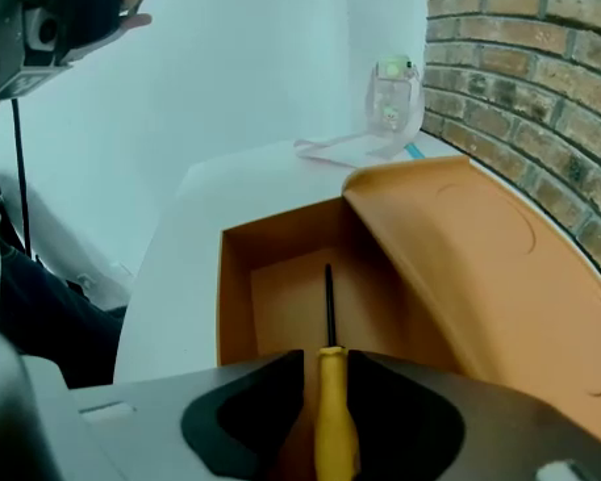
For this image, is the camera closer to the surface at 495,360 or not, when compared with the surface at 283,305? True or false? True
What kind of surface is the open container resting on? It is resting on a white tabletop.
Is the box @ 240,305 farther from the camera than the surface at 157,182, or is it the other way around? surface at 157,182
Which is at less depth: the surface at 358,234 or the surface at 471,122? surface at 358,234
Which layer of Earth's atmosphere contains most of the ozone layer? The stratosphere
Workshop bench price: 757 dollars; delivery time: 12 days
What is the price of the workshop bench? 757 dollars
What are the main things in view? Screwdriver, open orange box, gripper, table, brick wall, lanyard
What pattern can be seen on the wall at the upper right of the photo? Brick
